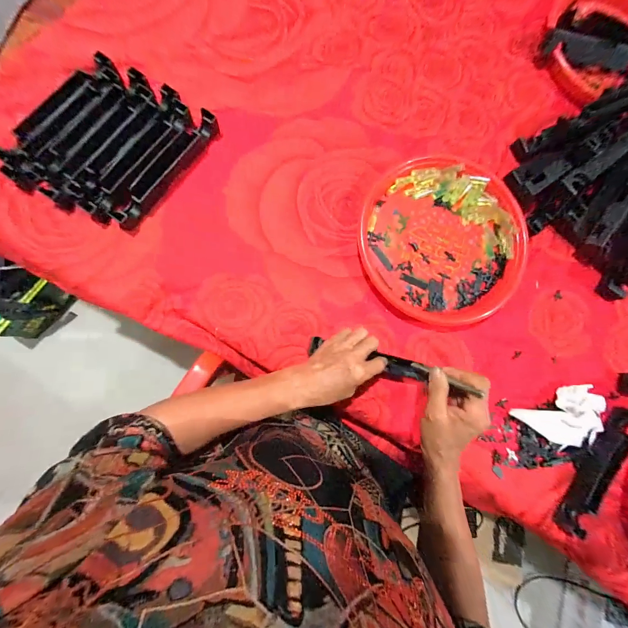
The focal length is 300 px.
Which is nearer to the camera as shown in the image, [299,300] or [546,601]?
[299,300]

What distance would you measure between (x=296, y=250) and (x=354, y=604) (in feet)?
1.221

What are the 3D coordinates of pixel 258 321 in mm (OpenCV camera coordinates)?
(-78, 11, 423)

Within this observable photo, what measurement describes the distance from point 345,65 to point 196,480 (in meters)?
0.581

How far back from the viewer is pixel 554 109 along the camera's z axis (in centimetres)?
51.6

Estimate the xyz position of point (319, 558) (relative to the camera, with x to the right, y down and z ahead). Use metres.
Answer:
(0.004, 0.162, 0.200)

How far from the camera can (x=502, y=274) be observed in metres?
0.466

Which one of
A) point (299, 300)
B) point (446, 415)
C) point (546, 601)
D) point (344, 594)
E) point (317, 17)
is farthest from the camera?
point (546, 601)

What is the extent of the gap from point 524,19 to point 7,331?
1.360 m

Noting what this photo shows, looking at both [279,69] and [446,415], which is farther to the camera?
[279,69]

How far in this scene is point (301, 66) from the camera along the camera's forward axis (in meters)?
0.466

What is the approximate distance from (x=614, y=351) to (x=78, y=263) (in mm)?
793

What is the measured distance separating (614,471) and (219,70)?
0.821 meters

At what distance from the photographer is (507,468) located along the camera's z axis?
1.446ft

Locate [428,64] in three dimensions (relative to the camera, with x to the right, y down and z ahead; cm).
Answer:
(19.1, -41.5, 50.2)

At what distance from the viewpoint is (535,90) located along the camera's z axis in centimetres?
52.0

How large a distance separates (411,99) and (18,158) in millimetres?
567

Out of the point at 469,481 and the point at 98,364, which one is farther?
the point at 98,364

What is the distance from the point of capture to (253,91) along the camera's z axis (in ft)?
1.480

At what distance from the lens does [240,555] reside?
0.179 meters

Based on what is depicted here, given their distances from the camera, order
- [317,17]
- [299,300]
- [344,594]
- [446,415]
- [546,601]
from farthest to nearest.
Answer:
1. [546,601]
2. [317,17]
3. [299,300]
4. [446,415]
5. [344,594]

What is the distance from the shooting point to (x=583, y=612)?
83.9 centimetres

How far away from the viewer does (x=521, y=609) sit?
35.31 inches
